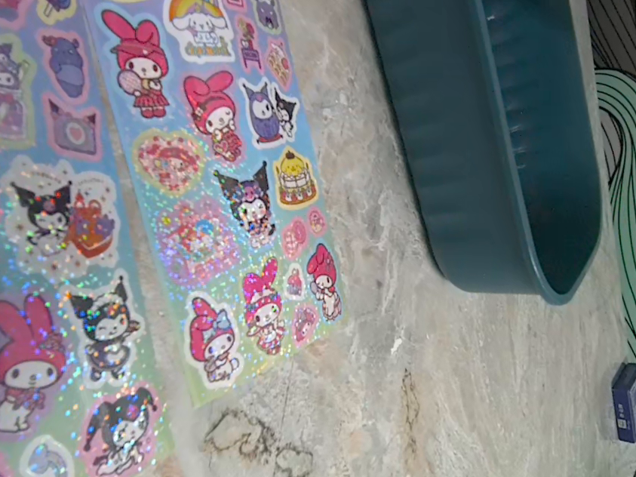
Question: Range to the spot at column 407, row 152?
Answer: 28.5 cm

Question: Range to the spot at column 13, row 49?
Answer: 14.6 cm

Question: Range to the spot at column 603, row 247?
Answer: 61.3 cm

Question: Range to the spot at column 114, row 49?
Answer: 16.8 cm

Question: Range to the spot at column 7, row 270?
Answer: 13.9 cm

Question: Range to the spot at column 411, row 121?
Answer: 27.6 cm

